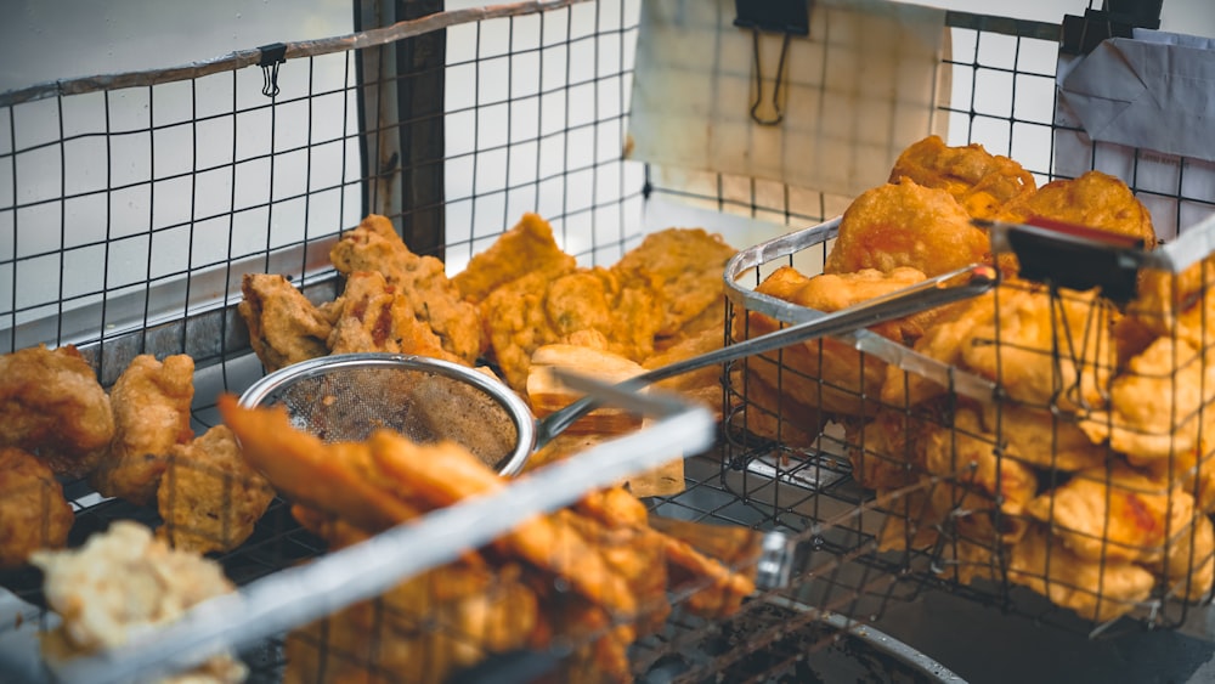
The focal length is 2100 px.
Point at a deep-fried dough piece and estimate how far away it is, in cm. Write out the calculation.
Location: (906, 232)
Opposite edges: (840, 233), (984, 232)
Apparent size = sqrt((984 - 840)^2 + (233 - 232)^2) = 144 px
Real size: about 7.0 cm
Distance = focal length * real size / apparent size = 2100 * 7.0 / 144 = 102.1 cm
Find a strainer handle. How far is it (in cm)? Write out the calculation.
Location: (798, 334)
Opposite edges: (540, 422), (995, 272)
Apparent size = sqrt((995 - 540)^2 + (422 - 272)^2) = 479 px
Real size: about 21.1 cm
Distance = focal length * real size / apparent size = 2100 * 21.1 / 479 = 92.5 cm
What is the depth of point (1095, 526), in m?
0.866
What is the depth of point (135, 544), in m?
0.797
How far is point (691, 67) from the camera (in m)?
1.321
